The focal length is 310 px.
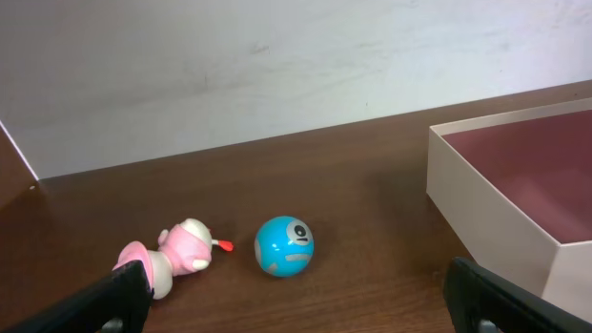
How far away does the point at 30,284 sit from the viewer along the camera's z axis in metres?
0.38

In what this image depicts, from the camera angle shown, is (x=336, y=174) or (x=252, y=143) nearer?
(x=336, y=174)

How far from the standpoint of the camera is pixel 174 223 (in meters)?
0.43

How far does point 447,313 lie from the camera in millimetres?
253

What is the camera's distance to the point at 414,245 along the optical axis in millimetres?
322

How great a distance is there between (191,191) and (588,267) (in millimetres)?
474

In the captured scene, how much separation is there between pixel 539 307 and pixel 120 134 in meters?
0.69

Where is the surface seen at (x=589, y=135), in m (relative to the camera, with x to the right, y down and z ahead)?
(0.327, -0.035, 0.336)

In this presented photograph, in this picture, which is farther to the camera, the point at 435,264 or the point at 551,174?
the point at 551,174

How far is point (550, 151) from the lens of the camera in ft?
1.17

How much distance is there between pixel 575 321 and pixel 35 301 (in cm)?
47.1

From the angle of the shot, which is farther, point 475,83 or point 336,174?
point 475,83

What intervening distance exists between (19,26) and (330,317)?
2.196 feet

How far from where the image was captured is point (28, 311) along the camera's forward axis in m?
0.34

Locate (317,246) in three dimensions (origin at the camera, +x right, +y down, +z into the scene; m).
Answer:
(0.025, 0.090, 0.346)

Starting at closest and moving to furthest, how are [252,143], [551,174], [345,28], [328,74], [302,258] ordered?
[302,258]
[551,174]
[345,28]
[328,74]
[252,143]

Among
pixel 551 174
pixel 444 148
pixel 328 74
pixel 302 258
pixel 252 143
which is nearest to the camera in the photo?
pixel 302 258

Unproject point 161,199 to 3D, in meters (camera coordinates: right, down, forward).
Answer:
(-0.216, 0.054, 0.500)

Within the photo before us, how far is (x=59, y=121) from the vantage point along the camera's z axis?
60.4 cm

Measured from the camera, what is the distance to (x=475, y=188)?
0.862 ft

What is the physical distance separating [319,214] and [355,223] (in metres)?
0.05

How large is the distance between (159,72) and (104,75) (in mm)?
101

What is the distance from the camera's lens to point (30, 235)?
0.48m
